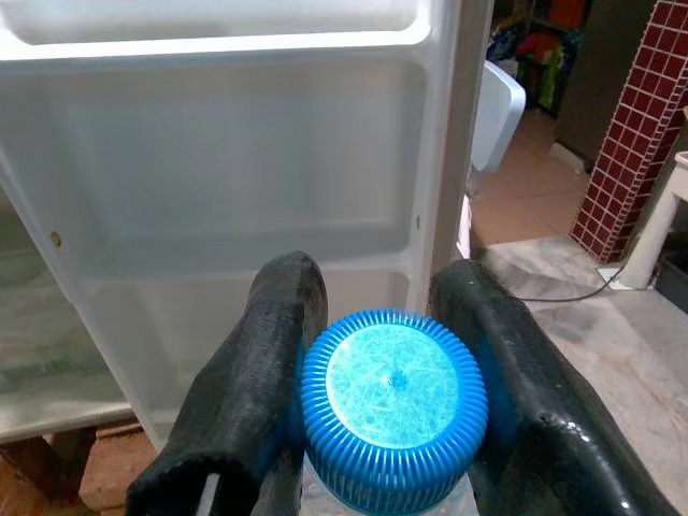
Tell me how far into the scene pixel (92, 305) sits, measured from the camera.
1. 45cm
2. 66cm
1. 45cm
Which of these is closer to the viewer: pixel (277, 120) or the blue cap at (392, 409)?
1. the blue cap at (392, 409)
2. pixel (277, 120)
1. the blue cap at (392, 409)
Is distance camera to pixel (507, 353) smaller than 4.1cm?
1. Yes
2. No
2. No
